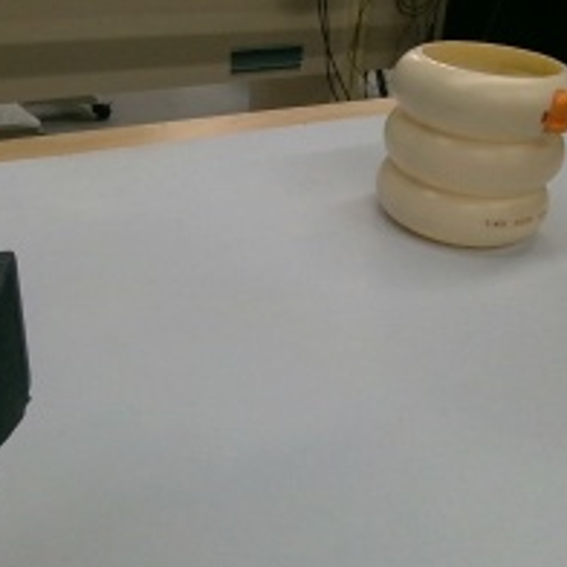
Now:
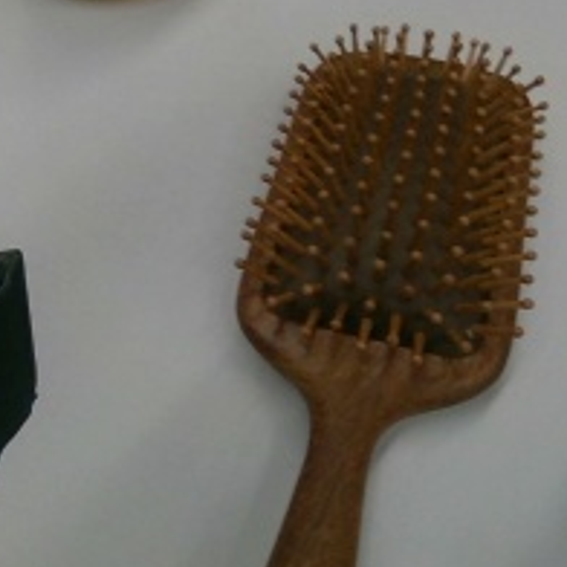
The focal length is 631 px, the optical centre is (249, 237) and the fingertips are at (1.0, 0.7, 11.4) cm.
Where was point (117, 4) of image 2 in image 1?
[450, 249]
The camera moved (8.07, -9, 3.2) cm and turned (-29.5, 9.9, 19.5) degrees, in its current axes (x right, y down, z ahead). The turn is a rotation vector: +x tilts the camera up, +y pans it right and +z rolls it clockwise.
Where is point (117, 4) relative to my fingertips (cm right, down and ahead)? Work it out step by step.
In image 1: (450, 249)
Lens distortion: small
With the camera's turn undone = (450, 249) rotated by (29.5, -9.9, -19.5) degrees = (288, -153)
Parallax in x = 288 − 117 = 171 px
Pixels from centre = 288 − 249 = 39 px
Depth = (focal length × move right − pixels from centre × move ahead) ÷ parallax = (631 × 8.07 − 39 × 3.2) ÷ 171 = (5092.17 − 124.8) ÷ 171 = 4967.37 ÷ 171 = 29.0 cm
Right of the camera = (x − centre x) × depth ÷ focal length = (117 − 249) × 29.0 ÷ 631 = -6.1 cm
Down from the camera = (y − centre y) × depth ÷ focal length = (4 − 237) × 29.0 ÷ 631 = -10.7 cm
Offset = (right, down, depth) − fingertips = (-6.1, -10.7, 29.0) − (1.0, 0.7, 11.4) = (-7.1, -11.4, 17.6) cm
If I closed now, would that point be between the fingertips? no
